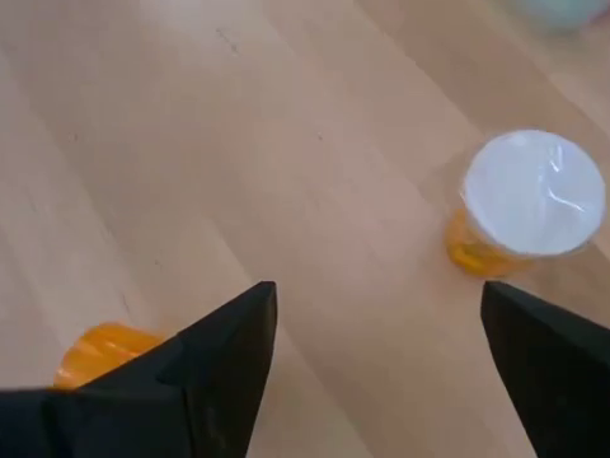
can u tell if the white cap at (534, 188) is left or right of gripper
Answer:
right
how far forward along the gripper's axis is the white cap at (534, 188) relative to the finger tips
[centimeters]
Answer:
3.7 cm
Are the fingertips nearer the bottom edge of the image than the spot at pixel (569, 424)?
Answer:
no
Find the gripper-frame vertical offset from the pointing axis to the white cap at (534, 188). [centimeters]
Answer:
up 2.1 cm
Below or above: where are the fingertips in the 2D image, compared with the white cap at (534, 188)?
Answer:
below
